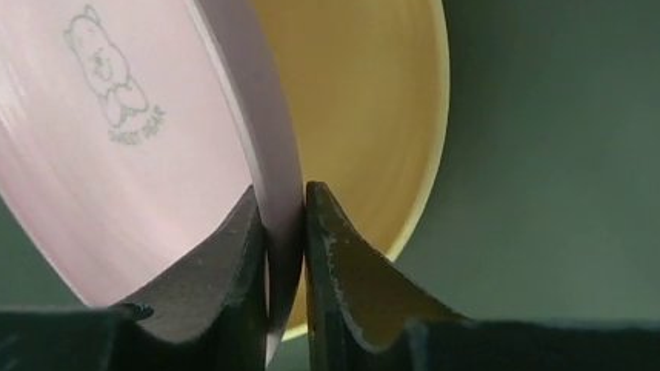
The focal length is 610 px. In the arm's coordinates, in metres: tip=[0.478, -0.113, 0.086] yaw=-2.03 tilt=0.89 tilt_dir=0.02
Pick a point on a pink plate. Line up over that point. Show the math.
Pink plate: at (77, 6)
Spot straight below the gripper: (371, 160)
Offset right in the image ≈ -0.073 m
Offset up in the image ≈ 0.048 m
Image right, in the arm's axes = (cos(yaw), sin(yaw)) = (cos(-2.03), sin(-2.03)) = (-0.443, -0.896)
Image up, in the arm's axes = (-sin(yaw), cos(yaw)) = (0.896, -0.443)
Move = offset right * image right + offset up * image up = -0.073 * (-0.443, -0.896) + 0.048 * (0.896, -0.443) = (0.075, 0.044) m
New position = tip + move = (0.478, -0.113) + (0.075, 0.044) = (0.553, -0.069) m
Length of the move = sqrt(0.075^2 + 0.044^2) = 0.087 m
Already lined up (within 0.02 m)? 0.087 >= 0.02, so no
